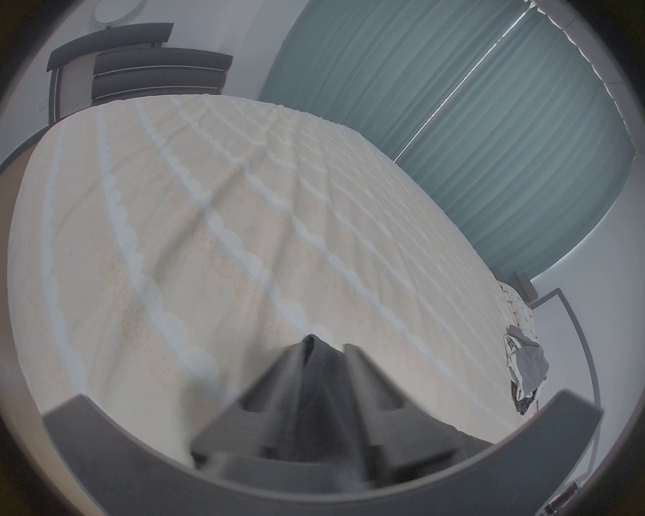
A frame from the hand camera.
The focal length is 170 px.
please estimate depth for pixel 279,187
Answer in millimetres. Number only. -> 208
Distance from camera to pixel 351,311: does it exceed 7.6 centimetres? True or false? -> True.
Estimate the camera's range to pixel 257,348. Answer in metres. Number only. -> 0.105
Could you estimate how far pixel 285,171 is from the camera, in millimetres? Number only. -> 237
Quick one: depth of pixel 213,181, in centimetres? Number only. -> 16.1
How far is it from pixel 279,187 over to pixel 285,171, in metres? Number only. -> 0.048
